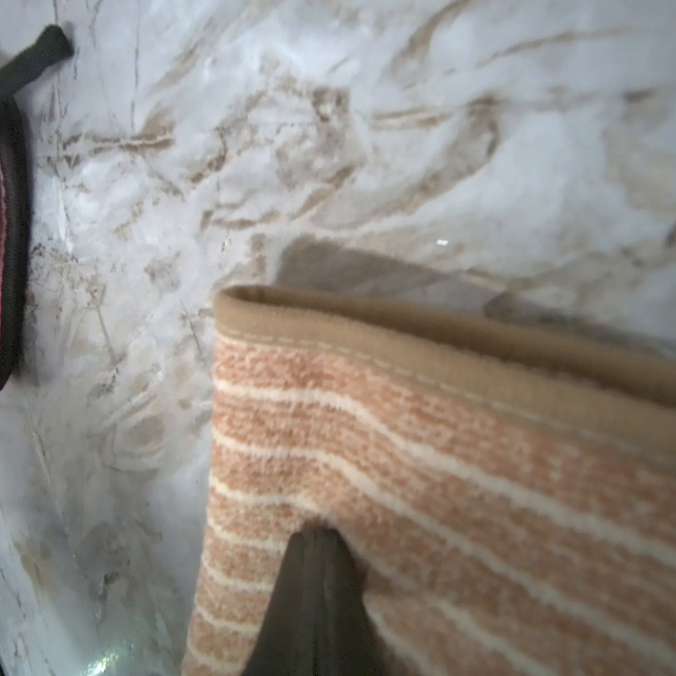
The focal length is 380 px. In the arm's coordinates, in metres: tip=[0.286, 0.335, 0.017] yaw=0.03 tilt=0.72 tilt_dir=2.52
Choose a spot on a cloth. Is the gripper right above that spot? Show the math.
Cloth: at (590, 510)
Spot straight below the gripper: (327, 545)
Offset right in the picture ≈ 0.055 m
Offset up in the picture ≈ 0.023 m
Picture right, in the arm's axes = (cos(yaw), sin(yaw)) = (cos(0.03), sin(0.03)) = (1.000, 0.030)
Picture up, in the arm's axes = (-sin(yaw), cos(yaw)) = (-0.030, 1.000)
Move = offset right * picture right + offset up * picture up = 0.055 * (1.000, 0.030) + 0.023 * (-0.030, 1.000) = (0.054, 0.025) m
New position = tip + move = (0.286, 0.335) + (0.054, 0.025) = (0.340, 0.360) m
Distance to move = sqrt(0.054^2 + 0.025^2) = 0.060 m
Lined up (within 0.02 m)? 0.060 >= 0.02, so no
